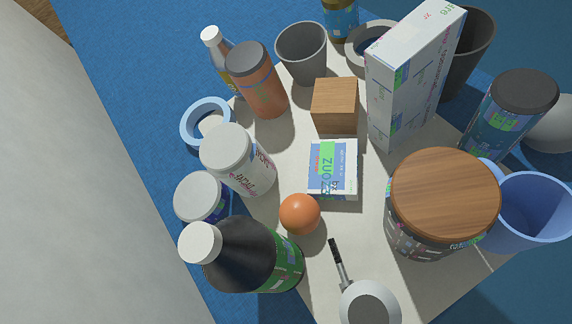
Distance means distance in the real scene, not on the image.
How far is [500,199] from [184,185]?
1.313ft

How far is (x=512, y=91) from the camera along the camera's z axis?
0.263 metres

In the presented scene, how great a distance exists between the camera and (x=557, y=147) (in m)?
0.318

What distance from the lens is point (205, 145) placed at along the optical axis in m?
0.369

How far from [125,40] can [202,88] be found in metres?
0.331

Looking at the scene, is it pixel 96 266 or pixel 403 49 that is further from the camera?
pixel 96 266

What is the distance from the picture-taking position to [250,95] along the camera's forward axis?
1.417 ft

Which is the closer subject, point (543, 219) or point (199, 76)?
point (543, 219)

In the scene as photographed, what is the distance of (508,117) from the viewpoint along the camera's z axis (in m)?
0.267

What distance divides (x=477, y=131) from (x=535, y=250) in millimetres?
1072

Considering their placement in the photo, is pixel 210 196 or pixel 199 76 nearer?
pixel 210 196

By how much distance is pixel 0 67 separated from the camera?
2.477 feet

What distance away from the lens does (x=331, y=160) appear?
1.317 feet

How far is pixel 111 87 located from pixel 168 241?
0.448 metres

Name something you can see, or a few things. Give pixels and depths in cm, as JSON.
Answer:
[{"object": "mug", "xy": [528, 212], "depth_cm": 32.0}, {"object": "can", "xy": [257, 79], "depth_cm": 40.2}, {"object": "box", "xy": [334, 169], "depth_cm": 39.5}, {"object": "cup", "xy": [302, 47], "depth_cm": 49.8}]

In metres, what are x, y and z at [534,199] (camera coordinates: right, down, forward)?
(0.263, 0.040, 0.299)

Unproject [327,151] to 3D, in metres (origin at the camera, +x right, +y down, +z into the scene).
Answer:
(0.060, -0.015, 0.409)

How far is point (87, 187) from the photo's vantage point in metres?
0.690
